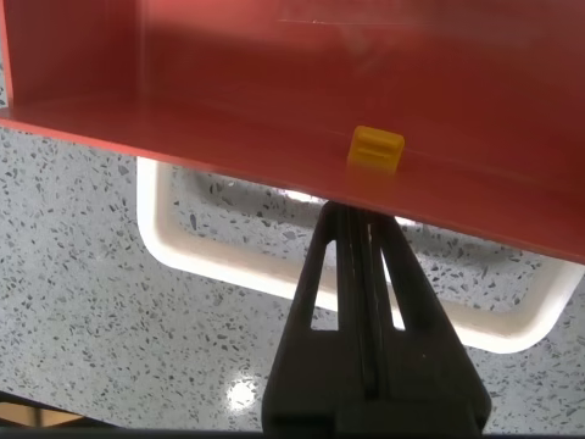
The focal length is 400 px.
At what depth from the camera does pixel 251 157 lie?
0.351 feet

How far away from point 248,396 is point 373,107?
170 mm

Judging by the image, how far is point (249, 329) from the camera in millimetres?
205

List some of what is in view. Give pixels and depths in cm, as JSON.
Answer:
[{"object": "handle", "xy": [216, 264], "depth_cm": 14.6}]

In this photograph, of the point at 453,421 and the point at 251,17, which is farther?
the point at 251,17

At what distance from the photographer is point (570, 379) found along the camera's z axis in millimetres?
177

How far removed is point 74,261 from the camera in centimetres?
21.1

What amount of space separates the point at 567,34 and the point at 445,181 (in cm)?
6.6

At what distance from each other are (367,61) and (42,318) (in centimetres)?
22.2

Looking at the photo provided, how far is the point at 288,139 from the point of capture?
0.450 feet

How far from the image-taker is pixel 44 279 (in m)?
0.220

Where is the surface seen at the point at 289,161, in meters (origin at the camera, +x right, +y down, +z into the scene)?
(-0.001, -0.016, 0.110)

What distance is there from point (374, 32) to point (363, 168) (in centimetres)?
5.6

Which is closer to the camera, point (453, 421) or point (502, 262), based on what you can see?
point (453, 421)

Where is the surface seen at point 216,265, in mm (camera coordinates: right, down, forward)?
(-27, 17, 146)

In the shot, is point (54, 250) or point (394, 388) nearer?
point (394, 388)

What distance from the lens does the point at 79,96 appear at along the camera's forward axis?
0.436ft

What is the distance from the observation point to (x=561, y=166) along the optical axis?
0.139m
